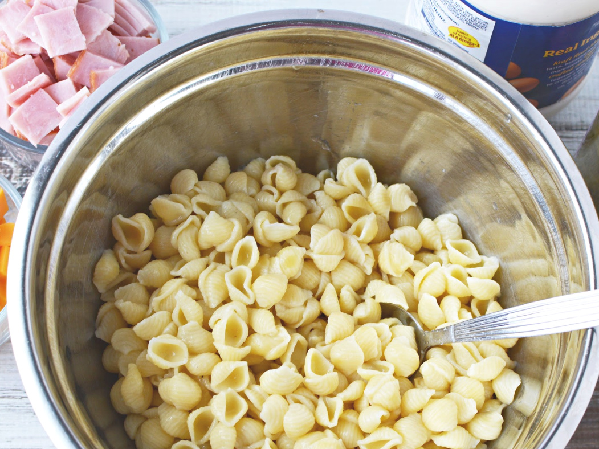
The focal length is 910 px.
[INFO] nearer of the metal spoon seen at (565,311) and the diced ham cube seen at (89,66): metal spoon
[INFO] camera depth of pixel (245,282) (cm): 44.7
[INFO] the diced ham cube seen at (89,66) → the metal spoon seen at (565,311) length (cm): 28.1
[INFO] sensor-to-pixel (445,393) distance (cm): 43.9
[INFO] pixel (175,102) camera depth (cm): 43.3
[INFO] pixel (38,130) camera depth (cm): 47.7
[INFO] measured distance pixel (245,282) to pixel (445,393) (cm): 11.2
